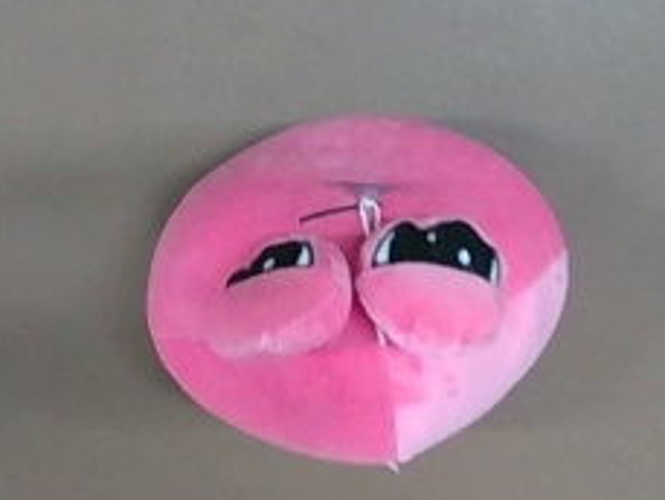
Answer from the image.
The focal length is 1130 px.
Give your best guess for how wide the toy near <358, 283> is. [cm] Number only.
16.7
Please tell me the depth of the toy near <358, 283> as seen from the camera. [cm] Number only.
41.0
